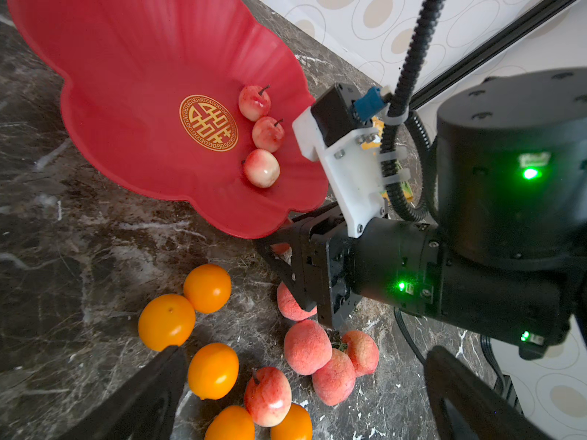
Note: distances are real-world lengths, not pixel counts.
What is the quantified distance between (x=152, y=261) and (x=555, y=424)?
2.860 feet

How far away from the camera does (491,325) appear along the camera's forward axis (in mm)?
118

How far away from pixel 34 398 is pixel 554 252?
9.82 inches

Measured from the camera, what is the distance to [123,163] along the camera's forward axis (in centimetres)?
16.2

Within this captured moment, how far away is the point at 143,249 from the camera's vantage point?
0.609 ft

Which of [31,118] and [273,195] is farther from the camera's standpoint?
[273,195]

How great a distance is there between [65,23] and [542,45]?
845 mm

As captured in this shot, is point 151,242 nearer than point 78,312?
No

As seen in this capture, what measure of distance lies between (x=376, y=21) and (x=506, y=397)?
818mm

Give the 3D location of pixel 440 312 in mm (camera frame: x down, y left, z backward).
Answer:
(49, -83, -135)

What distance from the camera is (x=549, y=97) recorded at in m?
0.08

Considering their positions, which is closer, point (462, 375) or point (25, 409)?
point (462, 375)

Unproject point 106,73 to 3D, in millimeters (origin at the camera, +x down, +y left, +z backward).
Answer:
(-102, 139, -190)

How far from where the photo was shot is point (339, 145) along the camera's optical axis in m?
0.15

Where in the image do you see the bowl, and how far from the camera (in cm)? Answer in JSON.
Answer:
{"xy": [127, 95], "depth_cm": 20.6}

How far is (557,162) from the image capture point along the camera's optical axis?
0.07 meters

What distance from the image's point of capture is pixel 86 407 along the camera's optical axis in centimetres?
14.4

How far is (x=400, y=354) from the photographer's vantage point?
0.34 m

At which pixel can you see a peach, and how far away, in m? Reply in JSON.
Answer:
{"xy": [290, 309], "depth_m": 0.216}
